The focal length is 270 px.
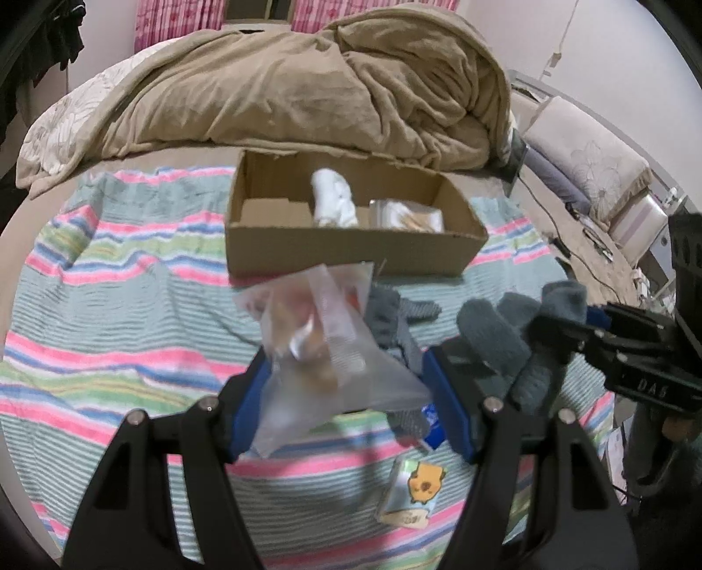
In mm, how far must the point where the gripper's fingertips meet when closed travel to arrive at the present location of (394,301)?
90

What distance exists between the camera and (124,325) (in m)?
0.167

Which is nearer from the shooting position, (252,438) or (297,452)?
(252,438)

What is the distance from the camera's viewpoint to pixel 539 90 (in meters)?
1.168

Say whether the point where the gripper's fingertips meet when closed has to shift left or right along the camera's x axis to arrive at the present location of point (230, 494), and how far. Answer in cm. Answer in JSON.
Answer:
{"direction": "left", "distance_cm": 2.9}

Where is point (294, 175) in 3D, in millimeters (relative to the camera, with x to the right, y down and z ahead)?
(-61, -121, 281)

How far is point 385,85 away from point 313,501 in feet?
2.083

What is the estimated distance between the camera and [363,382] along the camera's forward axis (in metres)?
0.089

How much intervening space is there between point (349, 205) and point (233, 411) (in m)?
0.232

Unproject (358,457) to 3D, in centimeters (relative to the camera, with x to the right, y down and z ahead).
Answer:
(0.8, 14.0, 18.3)

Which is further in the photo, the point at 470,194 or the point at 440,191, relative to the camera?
the point at 470,194

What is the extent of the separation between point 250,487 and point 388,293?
18.0cm

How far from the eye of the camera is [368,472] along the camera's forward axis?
178 millimetres

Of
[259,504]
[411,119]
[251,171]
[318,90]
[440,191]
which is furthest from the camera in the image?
[411,119]

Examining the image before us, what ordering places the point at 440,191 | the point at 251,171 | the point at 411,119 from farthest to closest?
the point at 411,119 > the point at 440,191 > the point at 251,171

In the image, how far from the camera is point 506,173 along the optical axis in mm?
686

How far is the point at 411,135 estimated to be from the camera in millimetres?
489

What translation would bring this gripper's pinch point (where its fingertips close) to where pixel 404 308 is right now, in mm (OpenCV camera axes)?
(49, -13, 101)

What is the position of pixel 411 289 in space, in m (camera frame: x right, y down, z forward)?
(0.064, 0.006, 0.270)

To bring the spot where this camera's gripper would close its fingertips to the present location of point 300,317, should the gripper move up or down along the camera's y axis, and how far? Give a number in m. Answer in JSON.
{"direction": "up", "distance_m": 0.022}

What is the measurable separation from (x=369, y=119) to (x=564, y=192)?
3.292 feet

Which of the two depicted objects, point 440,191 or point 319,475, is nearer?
point 319,475

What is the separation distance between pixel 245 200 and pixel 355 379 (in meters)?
0.265

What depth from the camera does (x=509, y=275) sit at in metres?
0.315

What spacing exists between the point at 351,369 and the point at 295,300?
0.116 feet

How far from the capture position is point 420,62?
40.8 centimetres

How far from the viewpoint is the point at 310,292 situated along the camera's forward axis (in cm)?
10.7
